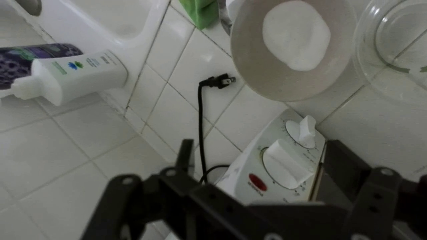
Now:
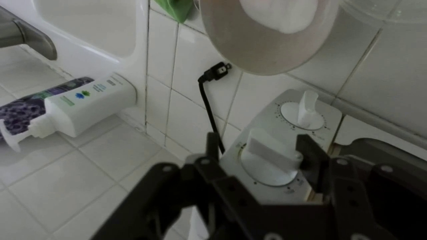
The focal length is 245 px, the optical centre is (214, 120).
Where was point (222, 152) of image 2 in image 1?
[201, 152]
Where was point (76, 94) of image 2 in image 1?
[69, 64]
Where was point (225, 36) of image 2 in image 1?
[244, 56]
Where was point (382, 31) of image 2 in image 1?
[362, 89]
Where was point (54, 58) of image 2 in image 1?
[36, 14]
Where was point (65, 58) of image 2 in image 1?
[51, 18]
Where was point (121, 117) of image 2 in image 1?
[101, 95]
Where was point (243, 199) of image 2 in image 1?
on the gripper
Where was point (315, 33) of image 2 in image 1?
[318, 78]
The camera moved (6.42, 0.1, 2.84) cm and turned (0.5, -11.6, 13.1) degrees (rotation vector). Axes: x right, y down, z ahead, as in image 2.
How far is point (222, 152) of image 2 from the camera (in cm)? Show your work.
Same point in image 1: (201, 152)
Lens distortion: small
With the camera's turn undone = (201, 152) rotated by (-0.5, 11.6, -13.1) degrees = (258, 151)
Parallax in x = 258 - 222 = 36 px
Pixels from centre = 258 - 214 = 44 px
Depth = (focal length * move right - pixels from centre * move ahead) / parallax = (245 * 6.42 - 44 * 2.84) / 36 = (1572.9 - 124.96) / 36 = 1447.94 / 36 = 40.2 cm
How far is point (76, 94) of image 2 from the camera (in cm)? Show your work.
Same point in image 1: (69, 64)
Lens distortion: small
With the camera's turn undone = (69, 64) rotated by (-0.5, 11.6, -13.1) degrees = (122, 97)
Parallax in x = 122 - 76 = 46 px
Pixels from centre = 122 - 214 = -92 px
Depth = (focal length * move right - pixels from centre * move ahead) / parallax = (245 * 6.42 - (-92) * 2.84) / 46 = (1572.9 - (-261.28)) / 46 = 1834.18 / 46 = 39.9 cm
